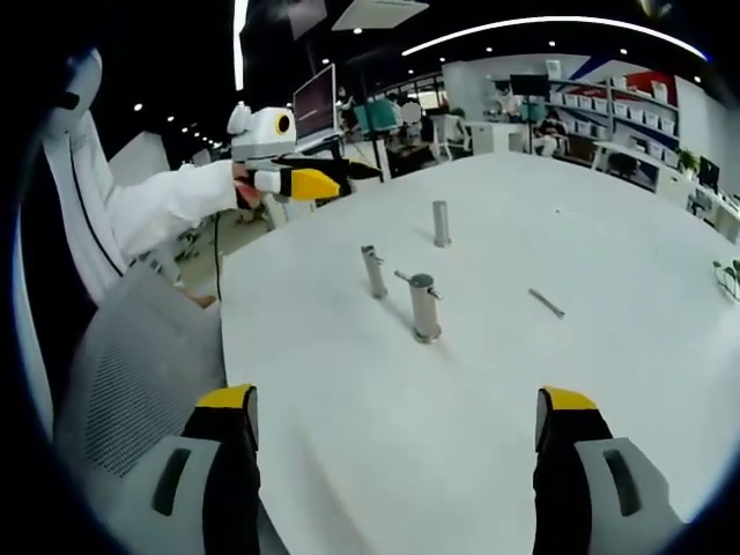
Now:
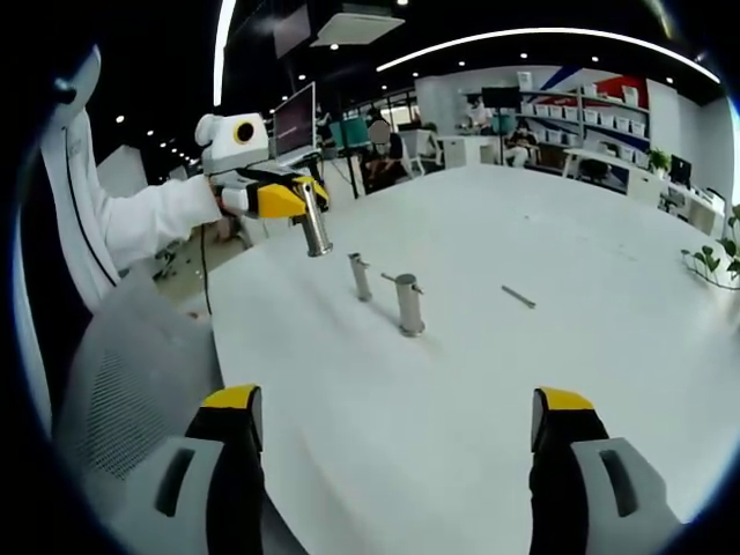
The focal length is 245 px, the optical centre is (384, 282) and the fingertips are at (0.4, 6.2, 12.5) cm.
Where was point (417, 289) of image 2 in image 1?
[434, 294]
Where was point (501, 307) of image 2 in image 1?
[525, 314]
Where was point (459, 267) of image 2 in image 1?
[483, 265]
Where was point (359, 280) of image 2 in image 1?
[372, 276]
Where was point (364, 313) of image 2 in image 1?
[378, 312]
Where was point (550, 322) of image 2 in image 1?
[577, 334]
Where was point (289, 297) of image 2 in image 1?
[301, 289]
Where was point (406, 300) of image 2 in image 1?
[421, 303]
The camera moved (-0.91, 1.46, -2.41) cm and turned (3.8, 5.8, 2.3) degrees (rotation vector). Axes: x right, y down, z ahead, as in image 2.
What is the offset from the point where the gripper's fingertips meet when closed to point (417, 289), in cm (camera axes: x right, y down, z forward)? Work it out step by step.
In image 1: (434, 294)
Lens distortion: small
With the camera's turn undone = (434, 294) rotated by (-3.8, -5.8, -2.3) degrees = (410, 309)
Parallax in y = 309 - 289 = 20 px
Pixels from centre = 309 - 282 = 27 px
Depth = (focal length × move down - pixels from centre × move ahead) / parallax = (245 × 1.46 - 27 × (-2.41)) / 20 = (357.7 - (-65.07)) / 20 = 422.77 / 20 = 21.1 cm
Right of the camera = (x - centre x) × depth / focal length = (417 - 384) × 21.1 / 245 = 2.8 cm
Down from the camera = (y - centre y) × depth / focal length = (289 - 282) × 21.1 / 245 = 0.6 cm
Offset = (right, down, depth) - fingertips = (2.8, 0.6, 21.1) - (0.4, 6.2, 12.5) = (2.4, -5.6, 8.6) cm
Would the fingertips close on that exact spot? no
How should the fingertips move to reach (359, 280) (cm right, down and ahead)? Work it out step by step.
In image 1: (372, 276)
Lens distortion: small
With the camera's turn undone = (372, 276) rotated by (-3.8, -5.8, -2.3) degrees = (347, 293)
Parallax in y = 293 - 280 = 13 px
Pixels from centre = 293 - 282 = 11 px
Depth = (focal length × move down - pixels from centre × move ahead) / parallax = (245 × 1.46 - 11 × (-2.41)) / 13 = (357.7 - (-26.51)) / 13 = 384.21 / 13 = 29.6 cm
Right of the camera = (x - centre x) × depth / focal length = (359 - 384) × 29.6 / 245 = -3.0 cm
Down from the camera = (y - centre y) × depth / focal length = (280 - 282) × 29.6 / 245 = -0.2 cm
Offset = (right, down, depth) - fingertips = (-3.0, -0.2, 29.6) - (0.4, 6.2, 12.5) = (-3.4, -6.4, 17.1) cm
Would the fingertips close on that exact spot? no
